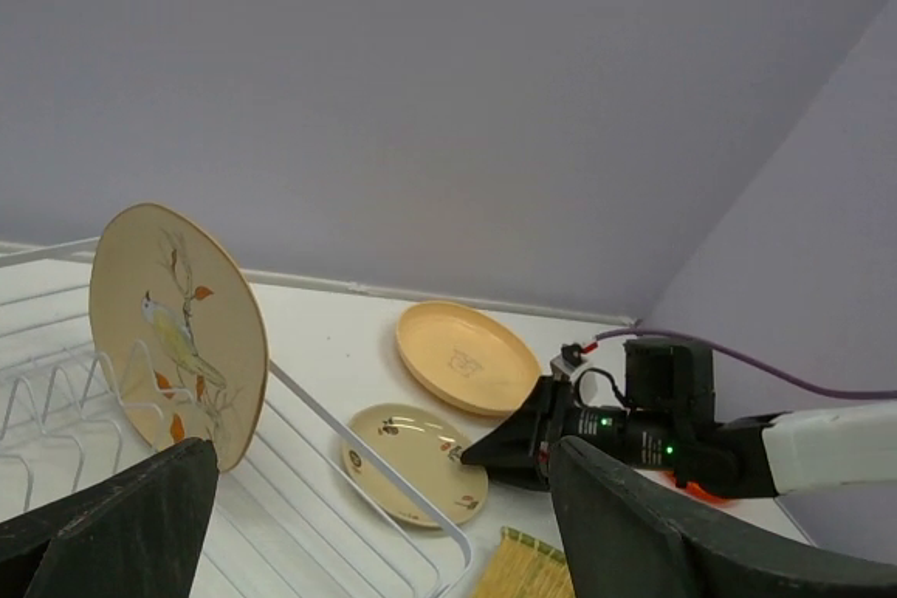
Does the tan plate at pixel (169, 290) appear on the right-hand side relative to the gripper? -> no
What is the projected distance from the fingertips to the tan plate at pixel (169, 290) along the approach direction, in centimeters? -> 24.9 cm
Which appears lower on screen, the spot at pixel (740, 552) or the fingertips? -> the spot at pixel (740, 552)
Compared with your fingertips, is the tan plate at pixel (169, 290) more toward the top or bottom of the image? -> top
